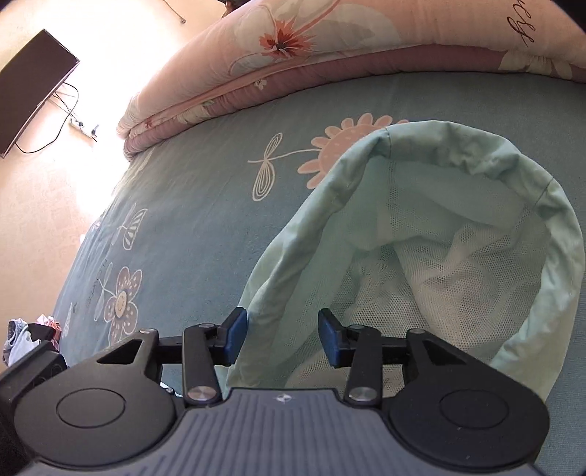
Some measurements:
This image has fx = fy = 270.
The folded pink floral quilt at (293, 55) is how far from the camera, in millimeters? 341
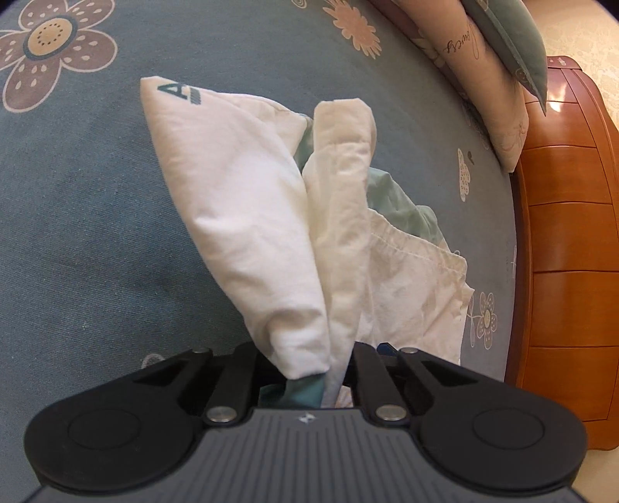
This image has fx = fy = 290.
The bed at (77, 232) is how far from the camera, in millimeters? 159
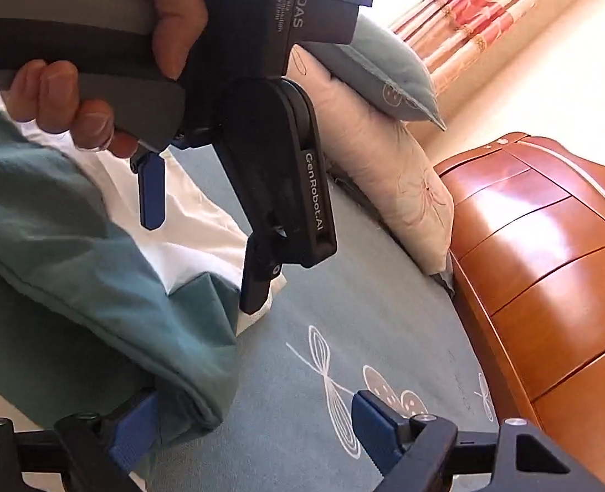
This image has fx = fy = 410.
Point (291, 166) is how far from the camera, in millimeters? 179
